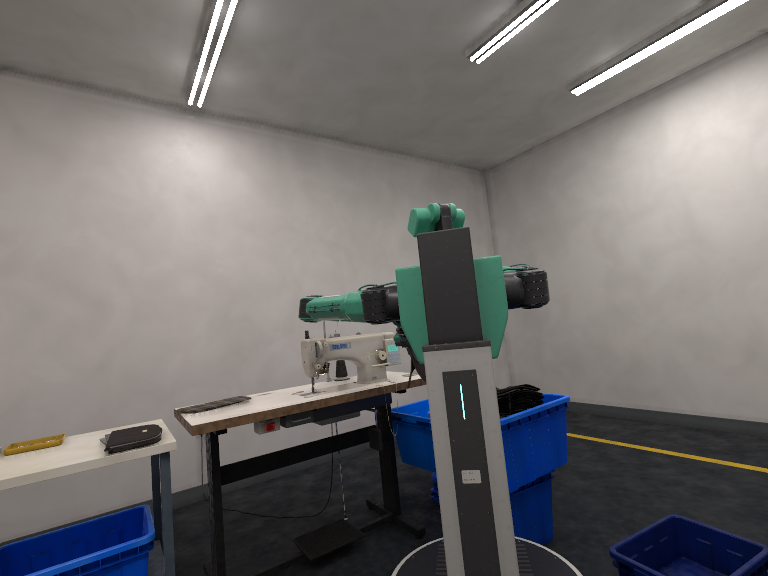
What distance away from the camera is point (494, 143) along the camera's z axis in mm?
4026

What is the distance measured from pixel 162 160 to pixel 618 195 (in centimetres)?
377.0

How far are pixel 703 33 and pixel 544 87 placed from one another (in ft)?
3.320

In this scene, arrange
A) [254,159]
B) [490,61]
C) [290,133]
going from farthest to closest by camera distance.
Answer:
[290,133]
[254,159]
[490,61]

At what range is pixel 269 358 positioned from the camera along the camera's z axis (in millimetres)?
3008

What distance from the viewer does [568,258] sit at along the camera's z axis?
3.917 m

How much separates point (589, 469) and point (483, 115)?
9.466ft

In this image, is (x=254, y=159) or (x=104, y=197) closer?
(x=104, y=197)

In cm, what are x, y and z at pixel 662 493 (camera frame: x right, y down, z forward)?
(150.3, 110.9, 210.0)

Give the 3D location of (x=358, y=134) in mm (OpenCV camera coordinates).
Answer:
(-233, -1403, 3558)

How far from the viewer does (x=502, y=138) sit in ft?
12.892

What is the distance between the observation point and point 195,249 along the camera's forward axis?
9.238 feet

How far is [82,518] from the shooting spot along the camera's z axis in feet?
7.459

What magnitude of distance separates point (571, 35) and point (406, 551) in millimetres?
3165

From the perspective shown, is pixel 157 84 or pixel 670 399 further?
pixel 670 399

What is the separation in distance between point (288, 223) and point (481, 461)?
2.677m

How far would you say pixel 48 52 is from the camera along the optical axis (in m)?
2.249

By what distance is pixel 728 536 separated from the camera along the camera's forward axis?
143.1 cm

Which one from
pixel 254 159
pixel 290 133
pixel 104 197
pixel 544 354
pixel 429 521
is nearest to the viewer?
pixel 429 521

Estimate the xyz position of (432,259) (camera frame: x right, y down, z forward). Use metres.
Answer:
(0.133, -0.078, 1.068)

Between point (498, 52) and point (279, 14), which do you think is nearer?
point (279, 14)

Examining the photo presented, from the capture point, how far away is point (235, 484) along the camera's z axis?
9.000ft

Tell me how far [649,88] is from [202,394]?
4289mm
